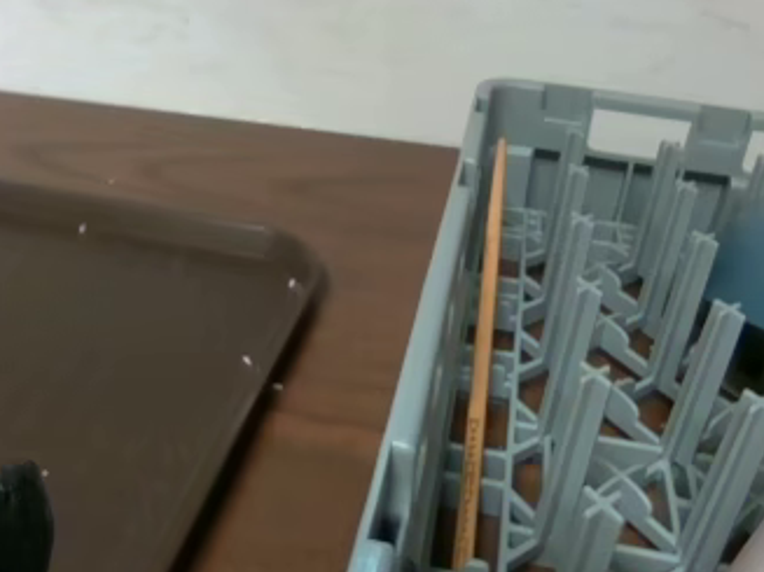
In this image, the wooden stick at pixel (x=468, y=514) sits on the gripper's right.
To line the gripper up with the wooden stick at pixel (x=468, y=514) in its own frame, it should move 0.9 in right and 5.4 in down.
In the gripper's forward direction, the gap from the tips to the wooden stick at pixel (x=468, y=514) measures 5.6 in.
